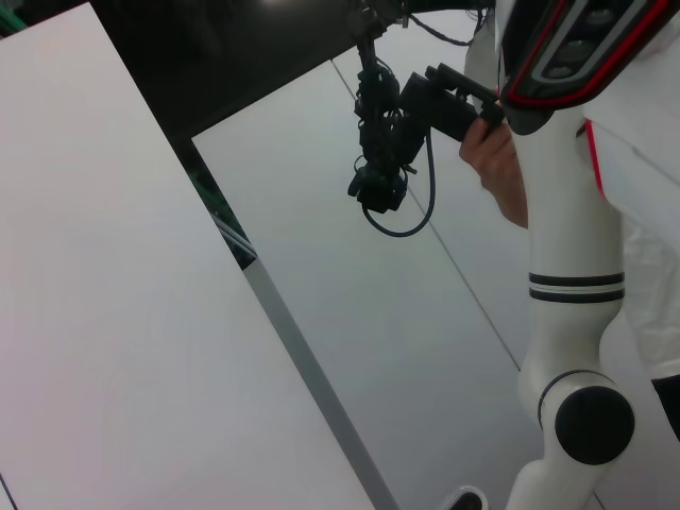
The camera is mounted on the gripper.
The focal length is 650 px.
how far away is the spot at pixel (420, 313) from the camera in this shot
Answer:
114.1cm
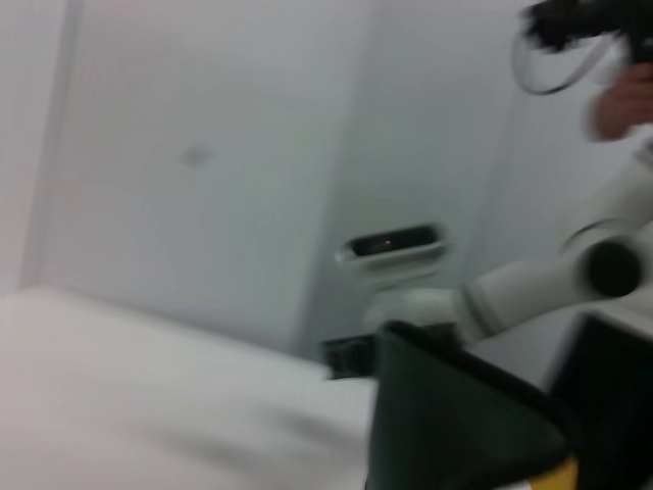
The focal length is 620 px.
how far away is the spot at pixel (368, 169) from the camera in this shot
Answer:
114.8cm
